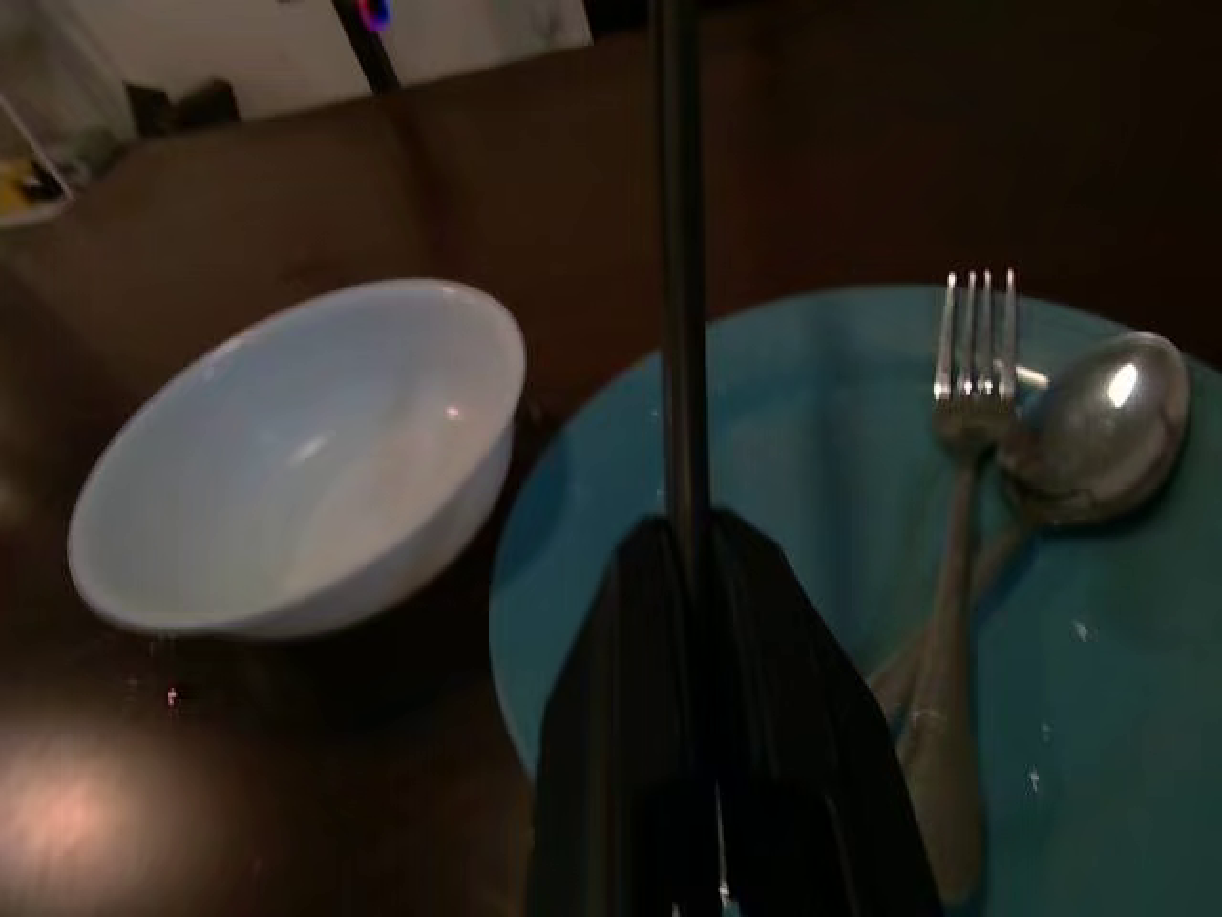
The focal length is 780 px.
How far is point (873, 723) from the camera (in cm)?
7.1
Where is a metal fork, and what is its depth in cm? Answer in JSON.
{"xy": [963, 478], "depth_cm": 20.1}
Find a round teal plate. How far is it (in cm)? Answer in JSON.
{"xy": [802, 438], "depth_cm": 22.3}
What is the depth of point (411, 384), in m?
0.263
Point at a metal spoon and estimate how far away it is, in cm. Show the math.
Pixel: (1087, 430)
Endpoints: (1034, 402), (1102, 522)
Apparent size = √((1102 - 1034)² + (522 - 402)²) = 138 px
Real size ≈ 3.6 cm
Distance from the camera = focal length · real size / apparent size = 780 · 3.6 / 138 = 20.3 cm
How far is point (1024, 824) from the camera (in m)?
0.145
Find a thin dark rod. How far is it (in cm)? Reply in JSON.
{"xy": [678, 251], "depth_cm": 10.2}
